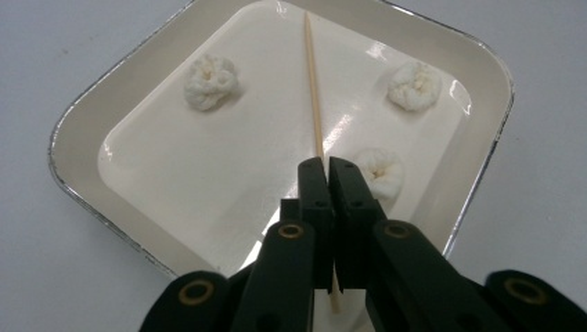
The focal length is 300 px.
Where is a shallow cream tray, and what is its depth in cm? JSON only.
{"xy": [180, 173], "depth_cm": 12.8}
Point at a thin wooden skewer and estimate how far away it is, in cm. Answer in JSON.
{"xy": [332, 300], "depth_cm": 10.4}
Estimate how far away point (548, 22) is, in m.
0.17
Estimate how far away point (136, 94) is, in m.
0.14
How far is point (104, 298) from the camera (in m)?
0.11
